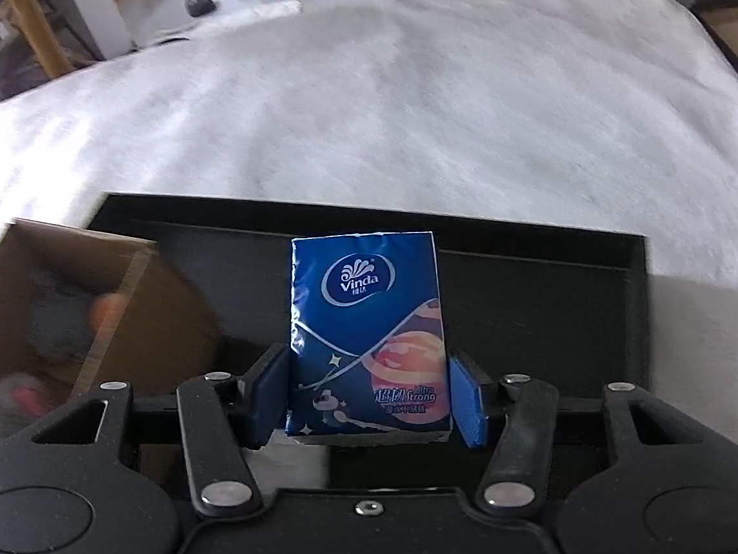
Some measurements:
What depth does the camera see the black tray at?
Options: 110 mm | 221 mm
221 mm
width of the upright blue Vinda tissue pack?
Options: 45 mm | 21 mm
45 mm
Of the upright blue Vinda tissue pack and the white bedspread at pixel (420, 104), which is a longer way from the camera?
Options: the white bedspread | the upright blue Vinda tissue pack
the white bedspread
distance from camera to the cardboard box?
Options: 216 mm | 99 mm
216 mm
